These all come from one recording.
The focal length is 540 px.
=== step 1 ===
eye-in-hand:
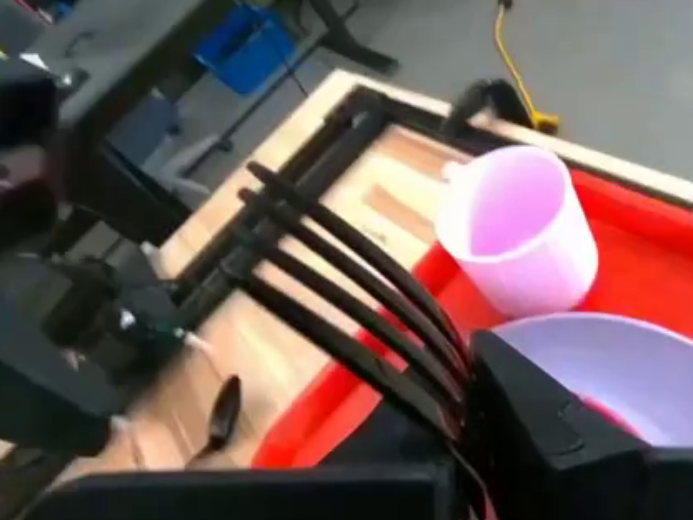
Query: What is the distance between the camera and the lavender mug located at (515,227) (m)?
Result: 0.378 metres
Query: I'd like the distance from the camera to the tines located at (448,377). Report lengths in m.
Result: 0.081 metres
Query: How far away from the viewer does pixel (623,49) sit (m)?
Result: 1.674 metres
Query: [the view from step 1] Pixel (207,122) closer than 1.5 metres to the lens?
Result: no
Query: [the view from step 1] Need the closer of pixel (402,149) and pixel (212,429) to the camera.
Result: pixel (212,429)
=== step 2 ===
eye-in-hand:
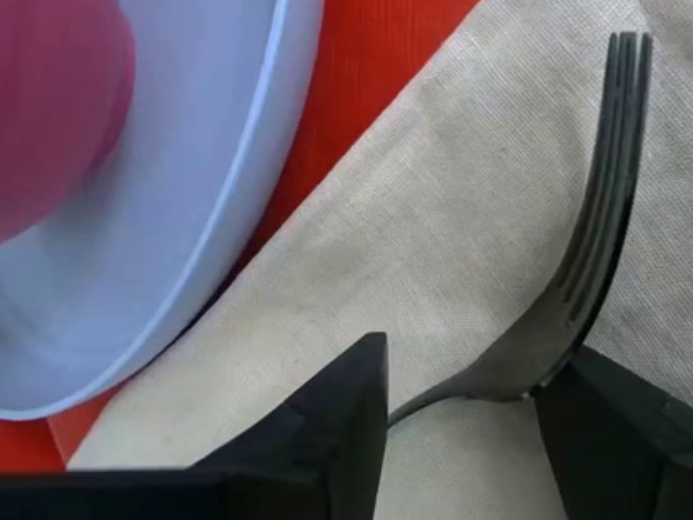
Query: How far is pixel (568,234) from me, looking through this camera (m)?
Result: 0.099 metres
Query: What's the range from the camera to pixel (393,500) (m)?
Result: 0.120 metres
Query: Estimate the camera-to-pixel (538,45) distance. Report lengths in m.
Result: 0.102 metres
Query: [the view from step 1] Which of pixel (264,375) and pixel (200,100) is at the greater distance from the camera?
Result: pixel (200,100)
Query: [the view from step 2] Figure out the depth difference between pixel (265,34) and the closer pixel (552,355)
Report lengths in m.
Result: 0.062 metres
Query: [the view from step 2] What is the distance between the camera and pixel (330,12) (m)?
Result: 0.140 metres
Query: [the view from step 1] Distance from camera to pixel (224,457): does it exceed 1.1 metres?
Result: no
